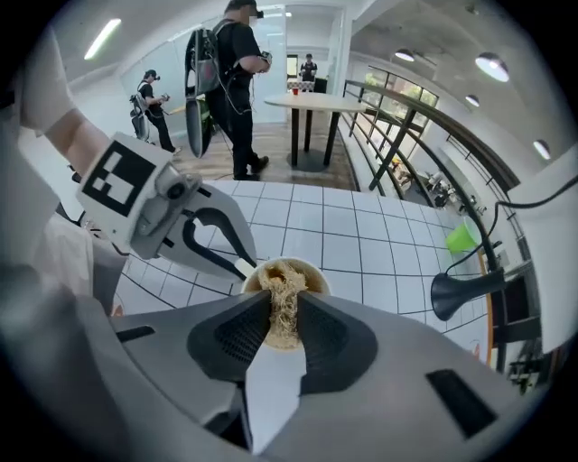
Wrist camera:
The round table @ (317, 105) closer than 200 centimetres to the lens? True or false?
true
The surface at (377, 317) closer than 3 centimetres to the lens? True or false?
false
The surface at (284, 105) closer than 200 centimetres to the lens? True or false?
true
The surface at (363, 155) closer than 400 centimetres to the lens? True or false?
true
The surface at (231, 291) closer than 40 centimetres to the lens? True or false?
true
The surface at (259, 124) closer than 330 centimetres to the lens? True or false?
true
